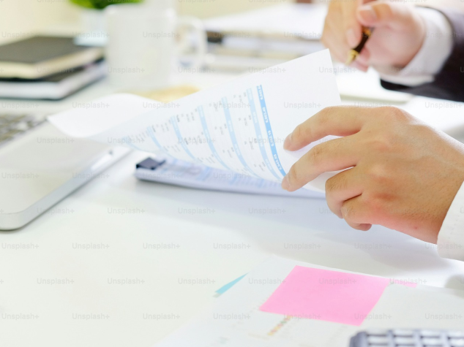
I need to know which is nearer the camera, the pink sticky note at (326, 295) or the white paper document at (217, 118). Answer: The pink sticky note
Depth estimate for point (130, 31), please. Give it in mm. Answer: 1100 mm
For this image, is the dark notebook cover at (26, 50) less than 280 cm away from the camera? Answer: Yes
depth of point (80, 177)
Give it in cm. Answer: 77.5 cm
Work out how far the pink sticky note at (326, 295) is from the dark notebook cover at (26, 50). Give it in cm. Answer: 65.0 cm
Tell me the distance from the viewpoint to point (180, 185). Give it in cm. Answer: 77.4 cm
